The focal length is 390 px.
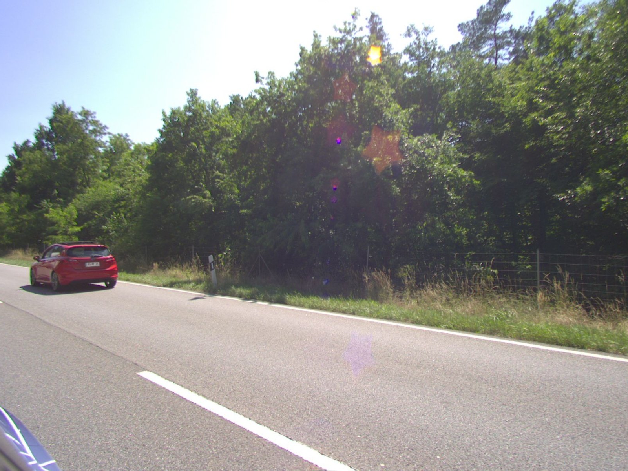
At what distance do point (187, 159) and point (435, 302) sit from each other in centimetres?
1918

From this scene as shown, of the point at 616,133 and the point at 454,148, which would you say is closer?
the point at 616,133

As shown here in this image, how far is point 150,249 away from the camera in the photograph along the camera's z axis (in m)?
23.2

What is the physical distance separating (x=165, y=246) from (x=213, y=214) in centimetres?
328

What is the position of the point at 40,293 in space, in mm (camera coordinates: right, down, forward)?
(-8178, 1676, 11987)

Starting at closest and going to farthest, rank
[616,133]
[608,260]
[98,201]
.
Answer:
1. [616,133]
2. [608,260]
3. [98,201]

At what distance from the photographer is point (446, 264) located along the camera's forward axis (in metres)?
12.8

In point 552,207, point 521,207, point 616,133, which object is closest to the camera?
point 616,133

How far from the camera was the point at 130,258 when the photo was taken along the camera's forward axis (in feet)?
36.1

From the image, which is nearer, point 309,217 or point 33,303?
point 33,303

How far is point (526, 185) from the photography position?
47.8 ft

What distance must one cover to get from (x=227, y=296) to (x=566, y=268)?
1150cm

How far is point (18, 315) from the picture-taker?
8145mm

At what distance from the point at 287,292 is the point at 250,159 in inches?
362

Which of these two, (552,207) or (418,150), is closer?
(418,150)

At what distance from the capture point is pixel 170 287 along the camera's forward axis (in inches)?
509

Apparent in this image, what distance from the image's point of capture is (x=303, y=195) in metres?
18.5

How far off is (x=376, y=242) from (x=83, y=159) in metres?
47.9

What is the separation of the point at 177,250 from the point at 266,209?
848 cm

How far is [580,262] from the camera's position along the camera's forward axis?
13104 mm

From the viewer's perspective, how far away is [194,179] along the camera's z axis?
27317mm

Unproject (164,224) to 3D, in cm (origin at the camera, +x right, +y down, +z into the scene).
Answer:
(-885, -63, 2348)

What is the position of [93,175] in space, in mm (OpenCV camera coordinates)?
(-28804, -7607, 52163)
